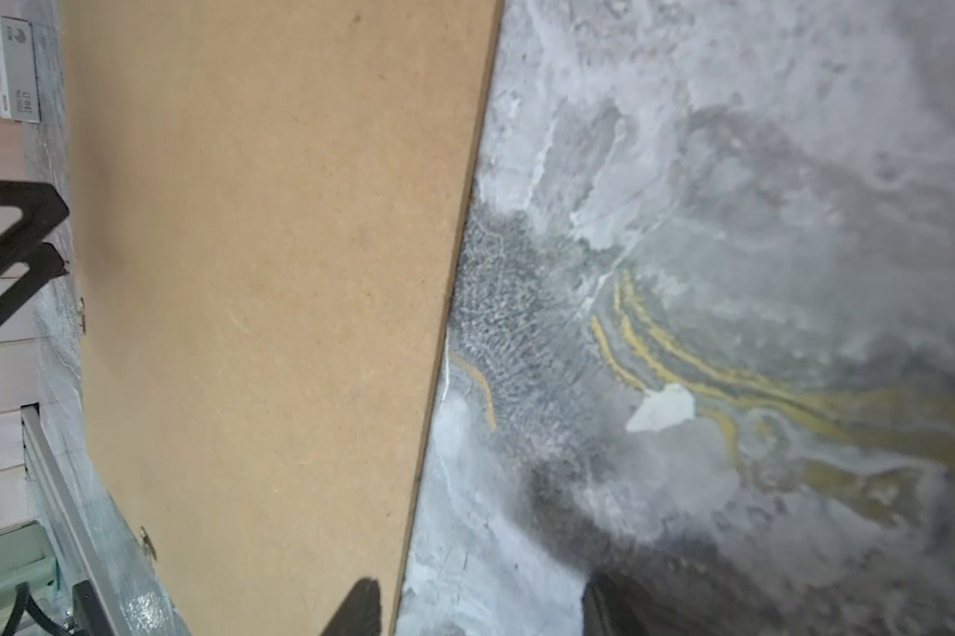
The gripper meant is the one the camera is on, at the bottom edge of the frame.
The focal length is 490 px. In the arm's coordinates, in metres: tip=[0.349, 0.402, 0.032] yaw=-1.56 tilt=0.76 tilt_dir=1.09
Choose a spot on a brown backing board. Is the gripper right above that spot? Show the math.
Brown backing board: pixel (278, 31)
Spot straight below the gripper: (524, 563)
Gap right in the image ≈ -0.083 m
Gap up in the image ≈ 0.122 m
Image right, in the arm's axes = (cos(yaw), sin(yaw)) = (cos(-1.56), sin(-1.56)) = (0.011, -1.000)
Image up, in the arm's axes = (-sin(yaw), cos(yaw)) = (1.000, 0.011)
Move = gap right * image right + gap up * image up = -0.083 * (0.011, -1.000) + 0.122 * (1.000, 0.011) = (0.121, 0.084) m
Target = tip + move = (0.349, 0.402) + (0.121, 0.084) = (0.470, 0.486) m
Distance to move = sqrt(0.121^2 + 0.084^2) = 0.147 m
Lined up (within 0.02 m)? 0.147 >= 0.02, so no
